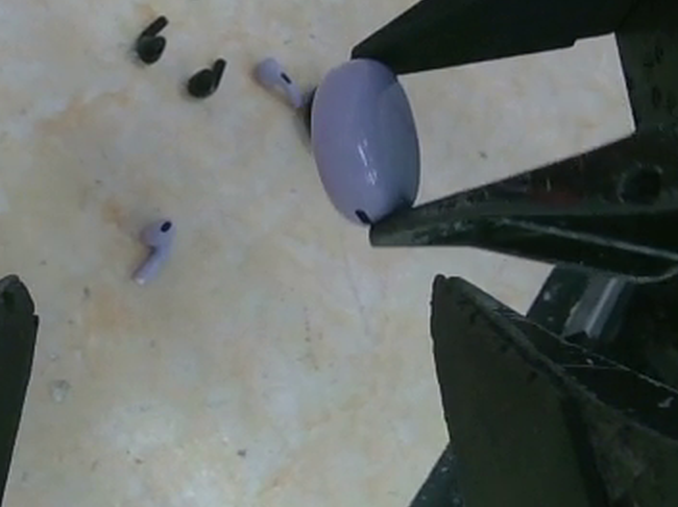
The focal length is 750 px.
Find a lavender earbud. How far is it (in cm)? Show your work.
Position in the image: (156, 237)
Edges: (149, 280), (159, 222)
Size in pixels = √((159 − 149)² + (280 − 222)²) = 59 px
Actual size ≈ 2.7 cm
Distance = focal length × actual size ÷ size in pixels = 750 × 2.7 ÷ 59 = 34.3 cm
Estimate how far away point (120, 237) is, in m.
0.347
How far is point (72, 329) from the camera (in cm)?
32.3
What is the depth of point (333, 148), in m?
0.205
